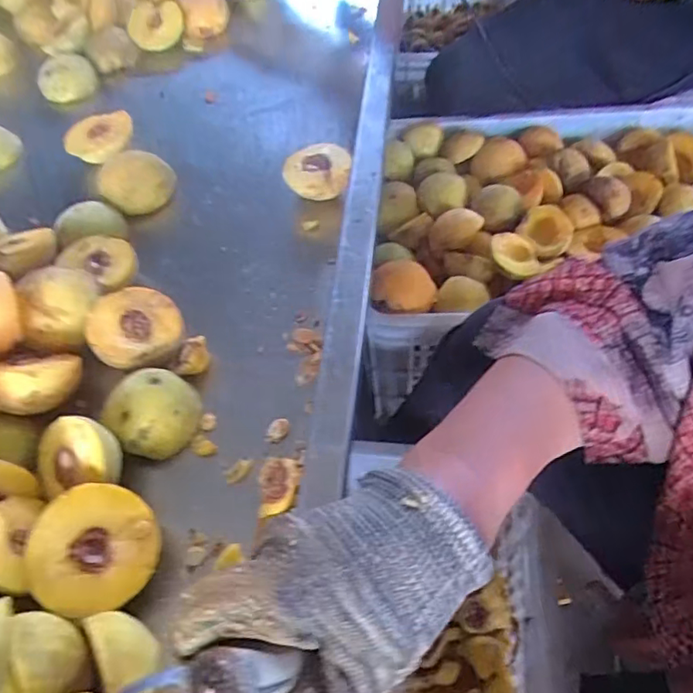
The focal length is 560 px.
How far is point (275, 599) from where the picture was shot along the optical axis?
0.186 m

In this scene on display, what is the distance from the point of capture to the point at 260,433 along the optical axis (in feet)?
1.339

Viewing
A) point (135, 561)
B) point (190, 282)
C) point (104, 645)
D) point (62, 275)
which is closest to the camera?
point (104, 645)

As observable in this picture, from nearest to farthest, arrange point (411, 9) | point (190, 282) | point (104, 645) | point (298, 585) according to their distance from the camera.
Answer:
point (298, 585) < point (104, 645) < point (190, 282) < point (411, 9)

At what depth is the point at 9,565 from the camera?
13.10 inches

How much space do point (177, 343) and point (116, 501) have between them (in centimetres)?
12.7

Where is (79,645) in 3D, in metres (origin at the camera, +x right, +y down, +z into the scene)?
(-0.146, 0.164, 0.307)

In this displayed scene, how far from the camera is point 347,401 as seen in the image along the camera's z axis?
1.202 feet

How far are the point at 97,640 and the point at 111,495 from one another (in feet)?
0.287

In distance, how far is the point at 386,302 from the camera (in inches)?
24.48

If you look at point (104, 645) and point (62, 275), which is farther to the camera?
point (62, 275)

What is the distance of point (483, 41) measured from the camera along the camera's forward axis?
0.797 m

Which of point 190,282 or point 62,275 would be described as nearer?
point 62,275

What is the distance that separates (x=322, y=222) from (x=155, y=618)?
0.351m

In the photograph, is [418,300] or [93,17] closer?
[418,300]

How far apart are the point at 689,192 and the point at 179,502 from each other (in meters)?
0.697

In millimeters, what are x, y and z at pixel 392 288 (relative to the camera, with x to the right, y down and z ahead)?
(52, -65, 627)

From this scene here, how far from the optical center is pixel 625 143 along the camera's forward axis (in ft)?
2.561

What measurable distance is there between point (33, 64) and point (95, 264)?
0.422 metres

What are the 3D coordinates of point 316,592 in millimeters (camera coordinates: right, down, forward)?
(-10, 83, 188)

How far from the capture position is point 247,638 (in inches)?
7.21

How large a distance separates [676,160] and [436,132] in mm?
322

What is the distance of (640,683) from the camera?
1.218 feet
